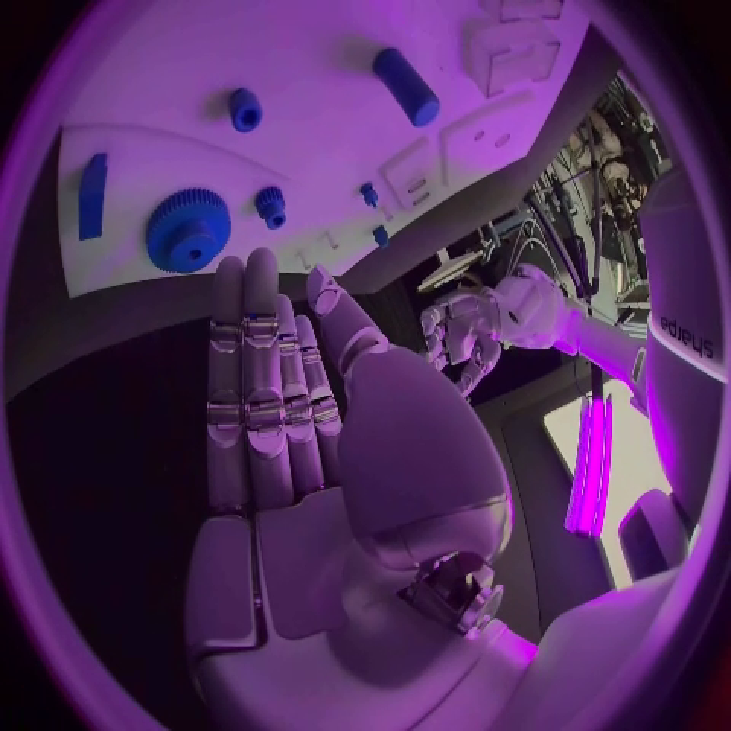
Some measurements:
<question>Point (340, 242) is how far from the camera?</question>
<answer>Somewhere near 26.1 centimetres.</answer>
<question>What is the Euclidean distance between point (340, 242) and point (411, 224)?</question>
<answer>Just about 15.3 centimetres.</answer>
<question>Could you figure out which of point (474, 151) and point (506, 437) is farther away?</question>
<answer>Looks like point (506, 437).</answer>
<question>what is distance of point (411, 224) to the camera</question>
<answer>Depth: 32.8 centimetres.</answer>
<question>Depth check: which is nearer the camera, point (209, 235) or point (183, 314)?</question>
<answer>Point (209, 235), it seems.</answer>
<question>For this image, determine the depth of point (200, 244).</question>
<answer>9.9 centimetres or so.</answer>
